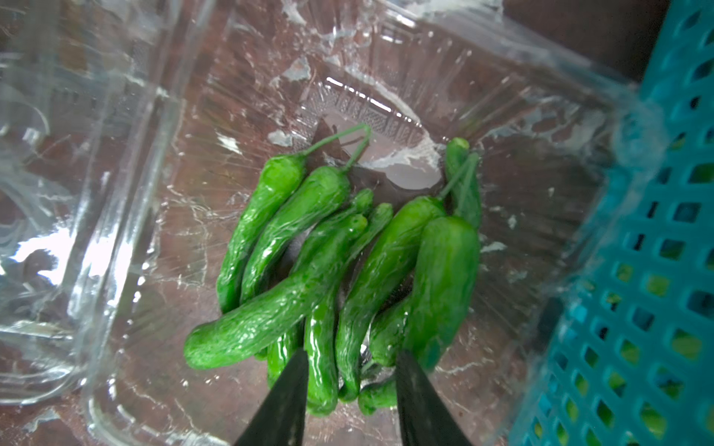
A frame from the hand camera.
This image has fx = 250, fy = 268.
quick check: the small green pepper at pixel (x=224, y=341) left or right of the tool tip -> Left
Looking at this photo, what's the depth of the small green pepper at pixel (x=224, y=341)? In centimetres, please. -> Roughly 10.8 cm
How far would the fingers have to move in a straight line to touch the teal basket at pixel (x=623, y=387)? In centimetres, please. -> Roughly 10.4 cm
